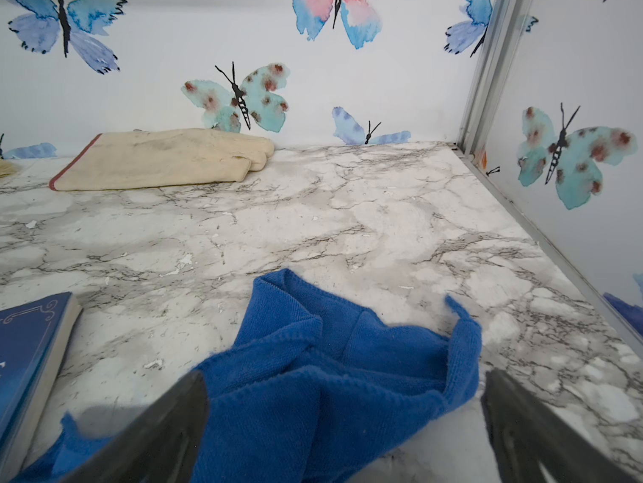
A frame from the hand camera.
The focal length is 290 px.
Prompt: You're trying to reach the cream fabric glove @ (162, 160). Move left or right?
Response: The answer is left.

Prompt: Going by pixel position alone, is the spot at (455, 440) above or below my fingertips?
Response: In the shot, the spot at (455, 440) is below the fingertips.

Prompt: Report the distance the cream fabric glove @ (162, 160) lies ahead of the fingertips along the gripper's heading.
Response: Around 294 millimeters forward.

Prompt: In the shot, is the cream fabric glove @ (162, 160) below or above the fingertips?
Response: In the shot, the cream fabric glove @ (162, 160) is above the fingertips.

